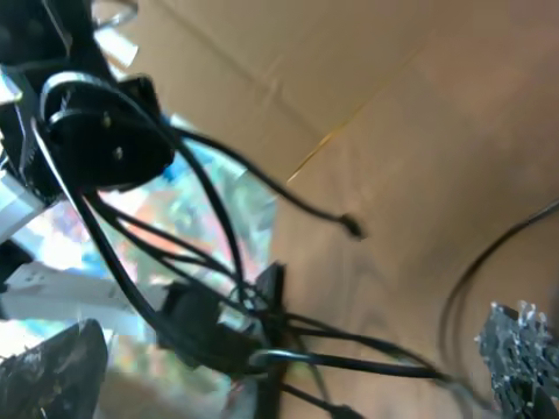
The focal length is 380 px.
Comparing how far the spot at pixel (494, 83) and the spot at pixel (504, 389) are from the camera, the nearer is the spot at pixel (504, 389).
Comparing how far the spot at pixel (411, 176) and the spot at pixel (146, 113) are from the camera, the nearer is the spot at pixel (146, 113).
Comparing how far the spot at pixel (105, 306) and the spot at pixel (431, 91) are from the camera, the nearer is the spot at pixel (105, 306).
Straight-line distance, the spot at pixel (504, 389) to the spot at pixel (105, 306): 47.7 cm.
The distance between the lens and the spot at pixel (132, 148) is 24.4 cm.
